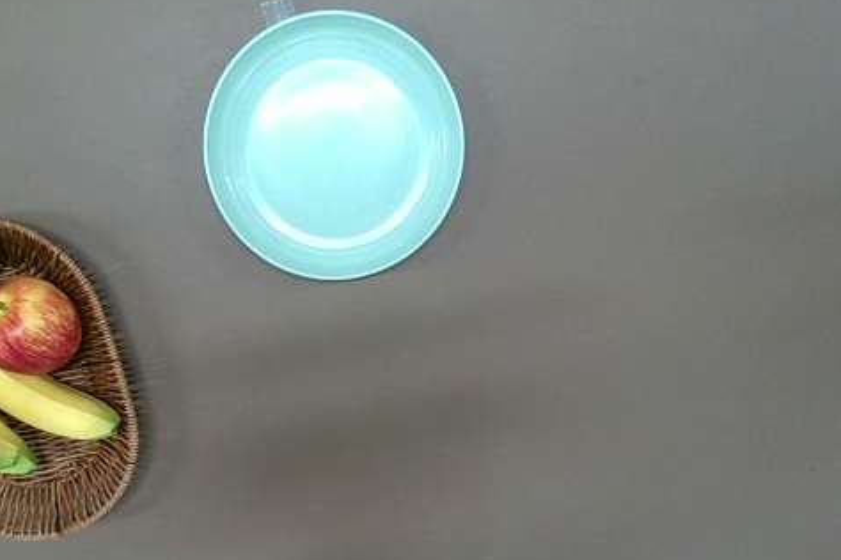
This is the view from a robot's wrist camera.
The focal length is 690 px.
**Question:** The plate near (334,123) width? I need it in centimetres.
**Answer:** My estimate is 19.6 cm.

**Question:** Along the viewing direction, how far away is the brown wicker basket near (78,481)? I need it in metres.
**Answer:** It's 0.595 m away.

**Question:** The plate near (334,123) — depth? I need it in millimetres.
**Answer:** It's roughly 532 mm from the lens.

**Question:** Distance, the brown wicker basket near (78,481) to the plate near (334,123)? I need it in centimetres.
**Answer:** Roughly 37.1 cm in a straight line.

